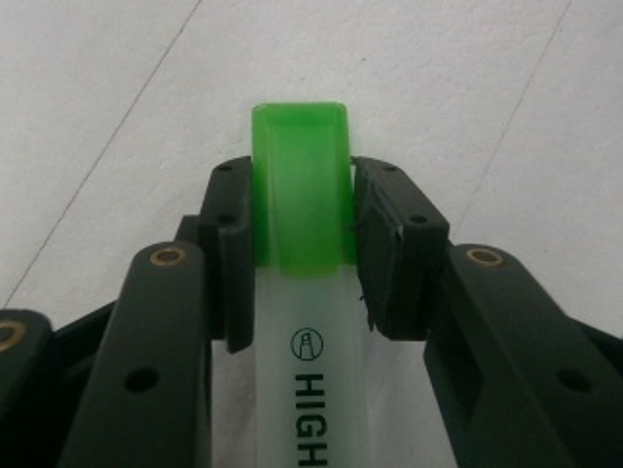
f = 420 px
### Next: point (415, 266) or point (191, 151), which is closer to the camera?
point (415, 266)

### What depth would a depth sensor at the camera report for the green-capped translucent highlighter at pixel (302, 195)?
8.8 centimeters

### Let me check the distance from point (585, 36) to the green-capped translucent highlighter at pixel (302, 195).
9.9 centimeters

### At what distance from the camera does point (575, 270) appear?
11.5 centimeters

### Tell me: point (84, 231) or point (585, 36), which is nearer the camera?
point (84, 231)

### Depth to point (569, 92), please.
12.2 centimeters

### Quick sanity check: point (466, 192) more than 30 centimeters out from the camera? Reply YES or NO.
NO

